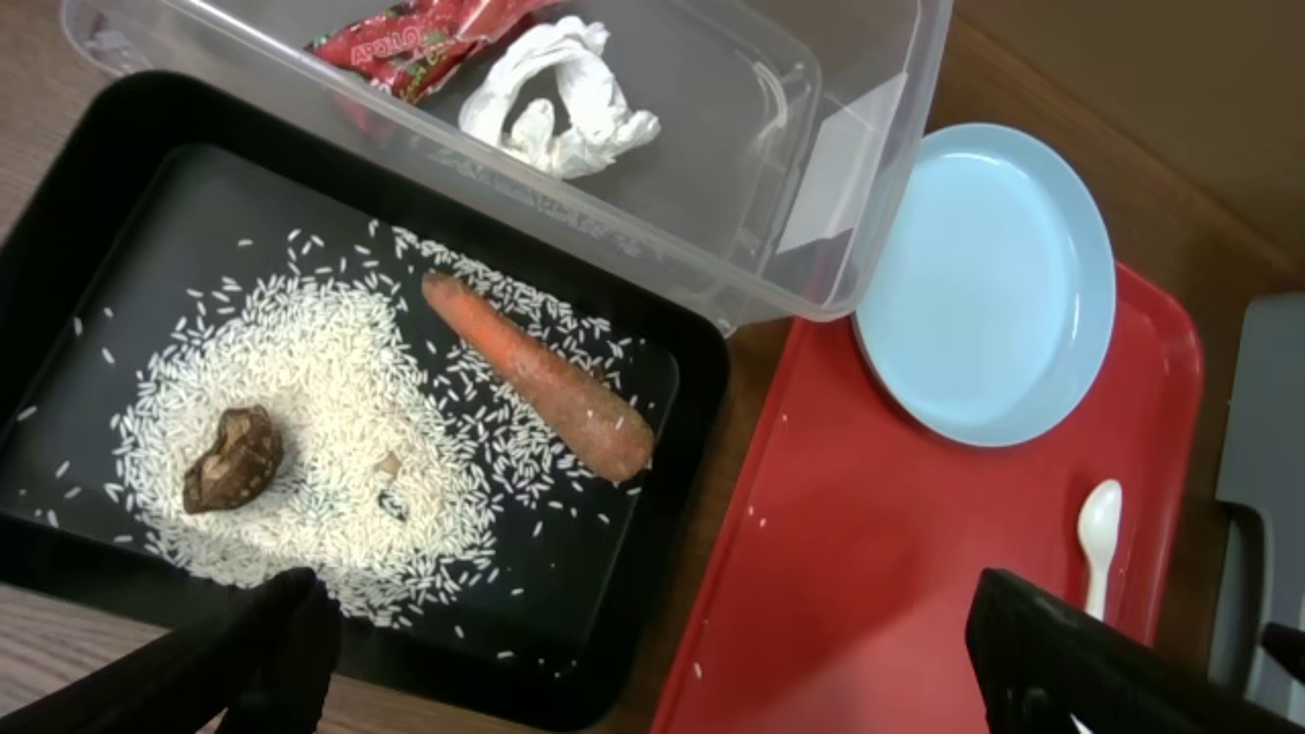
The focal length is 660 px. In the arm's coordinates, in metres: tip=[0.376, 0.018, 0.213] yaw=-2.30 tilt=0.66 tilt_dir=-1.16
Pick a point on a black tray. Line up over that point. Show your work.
Black tray: at (188, 174)
Spot straight below the gripper: (499, 504)
Error right in the picture ≈ -0.136 m
Error up in the picture ≈ 0.140 m
Picture right, in the arm's axes = (cos(yaw), sin(yaw)) = (cos(-2.30), sin(-2.30)) = (-0.666, -0.746)
Picture up, in the arm's axes = (-sin(yaw), cos(yaw)) = (0.746, -0.666)
Move = error right × picture right + error up × picture up = -0.136 × (-0.666, -0.746) + 0.140 × (0.746, -0.666) = (0.195, 0.008) m
Target = tip + move = (0.376, 0.018) + (0.195, 0.008) = (0.571, 0.026) m
Length of the move = √(0.195² + 0.008²) = 0.195 m
Lined up before moving (within 0.02 m)? 0.195 ≥ 0.02, so no
